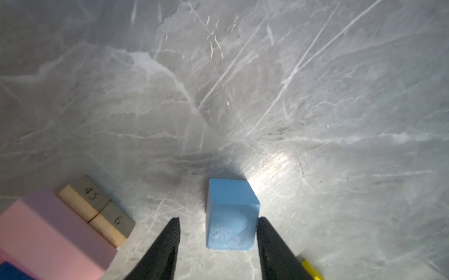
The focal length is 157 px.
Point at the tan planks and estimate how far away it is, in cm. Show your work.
Pixel: (97, 210)
Edge pixels: (70, 183), (99, 212)
Apparent size = √((99 - 70)² + (212 - 183)²) = 41 px
Real size ≈ 2.5 cm
Distance = focal length · real size / apparent size = 157 · 2.5 / 41 = 9.6 cm
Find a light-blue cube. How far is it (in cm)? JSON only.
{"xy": [231, 215], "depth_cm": 9.1}
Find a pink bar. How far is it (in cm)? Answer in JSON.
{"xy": [46, 232], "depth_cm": 8.6}
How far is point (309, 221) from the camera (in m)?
0.132
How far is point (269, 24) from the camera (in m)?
0.102
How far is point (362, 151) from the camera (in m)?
0.124
